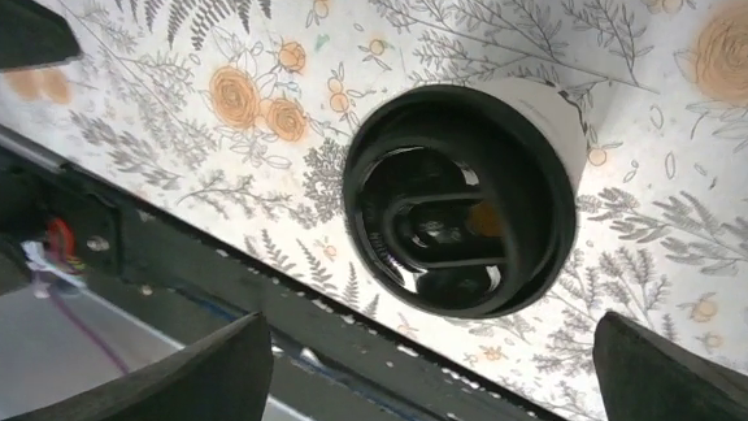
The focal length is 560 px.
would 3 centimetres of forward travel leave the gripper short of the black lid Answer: yes
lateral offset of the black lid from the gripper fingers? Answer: Relative to the jaws, the side-to-side position of the black lid is 0.9 centimetres to the right.
